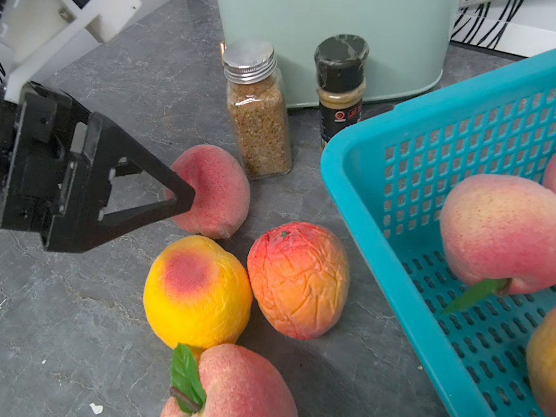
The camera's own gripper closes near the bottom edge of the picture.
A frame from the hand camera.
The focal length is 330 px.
* **the spice jar at (257, 99)/the pink peach at (509, 232) closer to jaws:** the pink peach
